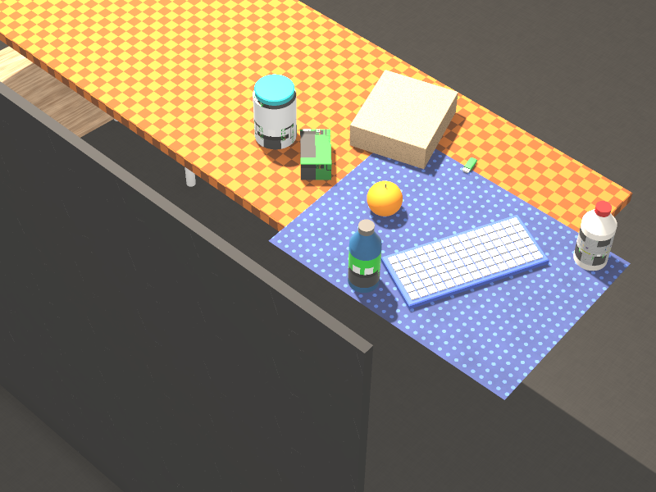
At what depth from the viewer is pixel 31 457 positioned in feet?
10.66

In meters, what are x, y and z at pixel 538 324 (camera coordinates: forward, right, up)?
(2.387, 0.396, -0.147)

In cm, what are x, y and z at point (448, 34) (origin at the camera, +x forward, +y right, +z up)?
(435.7, 41.2, 72.7)

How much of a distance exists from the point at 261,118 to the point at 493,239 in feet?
1.77

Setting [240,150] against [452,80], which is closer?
[240,150]

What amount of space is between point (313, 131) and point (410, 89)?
0.779 ft

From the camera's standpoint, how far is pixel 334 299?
11.795 ft

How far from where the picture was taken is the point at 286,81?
2.61 m

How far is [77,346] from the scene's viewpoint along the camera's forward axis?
2784mm

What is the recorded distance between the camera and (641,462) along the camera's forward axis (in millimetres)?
3259

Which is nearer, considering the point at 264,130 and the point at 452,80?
the point at 264,130

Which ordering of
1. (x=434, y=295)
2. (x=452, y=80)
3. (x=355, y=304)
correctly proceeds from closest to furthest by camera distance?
1. (x=434, y=295)
2. (x=355, y=304)
3. (x=452, y=80)

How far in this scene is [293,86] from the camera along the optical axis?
2602 mm

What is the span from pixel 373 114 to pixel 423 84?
0.472ft

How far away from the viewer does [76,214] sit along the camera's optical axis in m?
2.35

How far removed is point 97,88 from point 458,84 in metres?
1.69

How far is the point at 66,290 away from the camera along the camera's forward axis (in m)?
2.63
